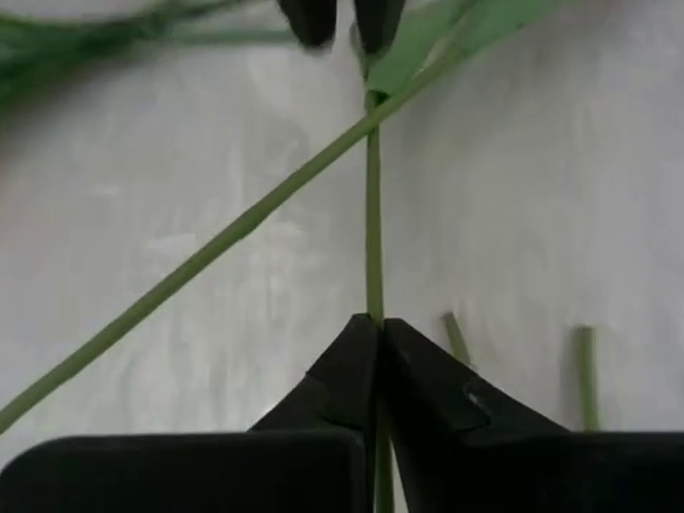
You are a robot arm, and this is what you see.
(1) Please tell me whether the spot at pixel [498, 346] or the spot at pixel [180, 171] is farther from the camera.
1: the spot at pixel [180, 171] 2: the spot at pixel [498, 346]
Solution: 1
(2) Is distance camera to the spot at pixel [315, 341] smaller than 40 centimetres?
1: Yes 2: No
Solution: 1
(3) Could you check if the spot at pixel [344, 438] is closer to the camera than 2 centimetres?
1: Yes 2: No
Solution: 2
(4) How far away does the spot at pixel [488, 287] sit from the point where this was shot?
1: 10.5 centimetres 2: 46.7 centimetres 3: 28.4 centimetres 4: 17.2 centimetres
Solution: 4
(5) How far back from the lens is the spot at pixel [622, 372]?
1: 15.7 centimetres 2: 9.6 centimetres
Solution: 1
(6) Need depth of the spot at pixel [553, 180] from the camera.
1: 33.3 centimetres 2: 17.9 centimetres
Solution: 2
